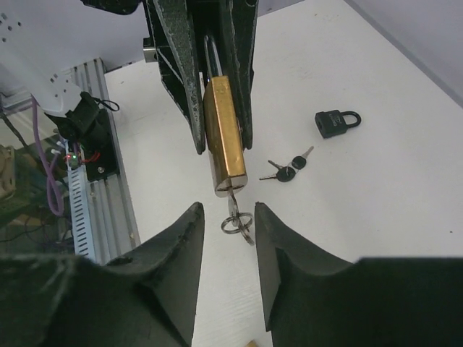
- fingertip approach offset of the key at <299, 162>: 0.294 m
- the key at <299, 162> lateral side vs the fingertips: right
